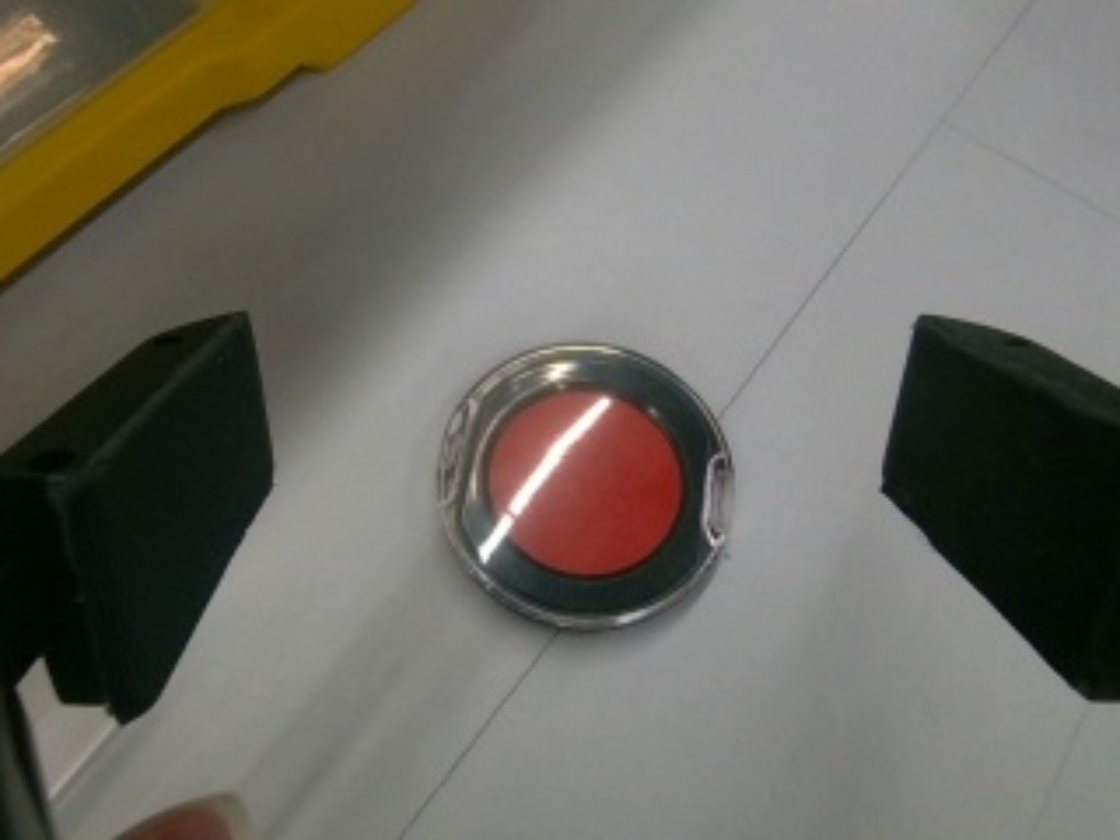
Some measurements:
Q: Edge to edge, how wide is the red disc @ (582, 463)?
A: Roughly 0.040 m.
